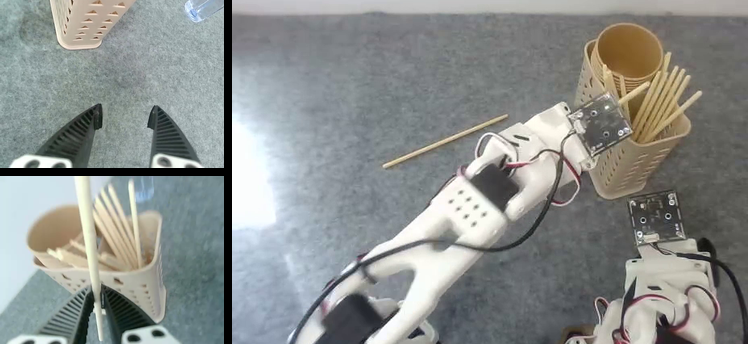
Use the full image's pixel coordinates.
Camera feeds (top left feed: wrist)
| larger camera distance point 123,74 or point 96,33 | Point 123,74 |
| closer to viewer point 149,131 vs point 207,141 | Point 149,131 |
| depth order point 73,26 vs point 211,85 - farther | Point 211,85 |
| distance between point 149,131 and point 207,141 | 14.9 cm |
| point 77,23 depth (from camera) | 18.7 cm |
| true distance point 96,33 to point 77,23 | 3.8 cm |
